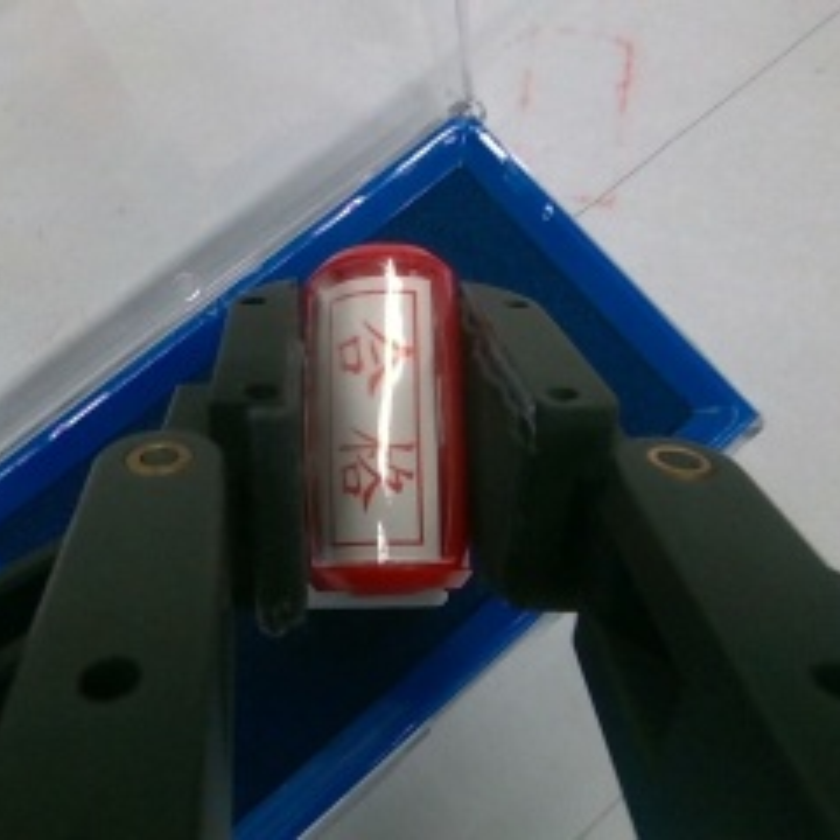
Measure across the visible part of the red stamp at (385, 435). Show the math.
True size: about 4.8 cm
Edges: (382, 243), (388, 596)
Apparent size = sqrt((388 - 382)^2 + (596 - 243)^2) = 353 px
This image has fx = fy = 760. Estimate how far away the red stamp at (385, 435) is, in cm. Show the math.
Distance = focal length * true size / apparent size = 760 * 4.8 / 353 = 10.3 cm
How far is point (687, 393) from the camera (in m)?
0.14
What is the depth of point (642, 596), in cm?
7.0
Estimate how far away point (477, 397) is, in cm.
10.1
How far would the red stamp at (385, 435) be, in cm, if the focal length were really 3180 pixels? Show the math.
Distance = focal length * true size / apparent size = 3180 * 4.8 / 353 = 43.2 cm
